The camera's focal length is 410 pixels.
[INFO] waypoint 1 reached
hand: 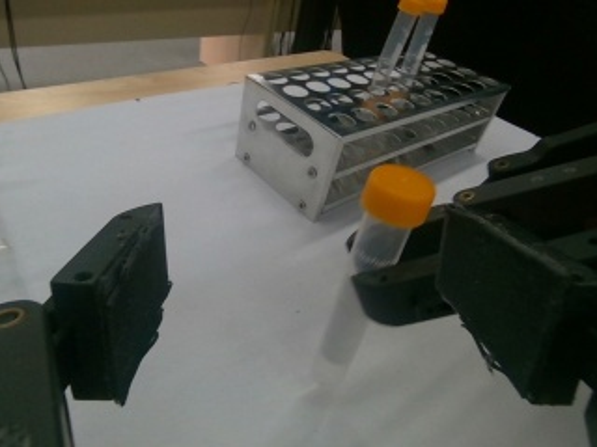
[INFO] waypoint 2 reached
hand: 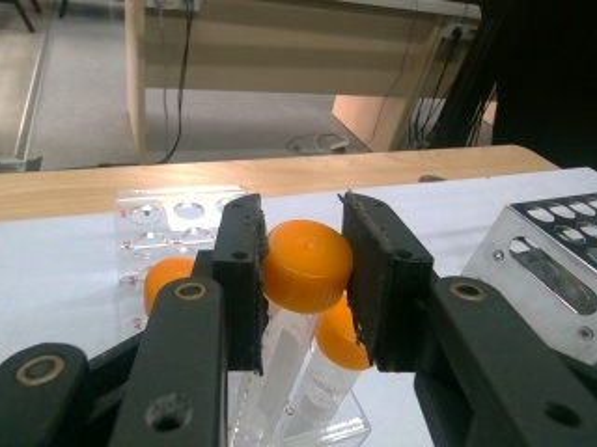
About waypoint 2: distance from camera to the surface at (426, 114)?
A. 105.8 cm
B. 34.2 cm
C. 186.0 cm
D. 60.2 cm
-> C
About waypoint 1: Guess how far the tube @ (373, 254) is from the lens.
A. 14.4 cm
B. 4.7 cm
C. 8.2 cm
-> A
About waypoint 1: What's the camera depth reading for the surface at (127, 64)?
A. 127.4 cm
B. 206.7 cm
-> B
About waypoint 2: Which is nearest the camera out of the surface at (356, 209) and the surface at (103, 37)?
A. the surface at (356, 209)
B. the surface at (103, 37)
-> A
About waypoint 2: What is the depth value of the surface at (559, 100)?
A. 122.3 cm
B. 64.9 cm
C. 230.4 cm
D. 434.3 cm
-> A
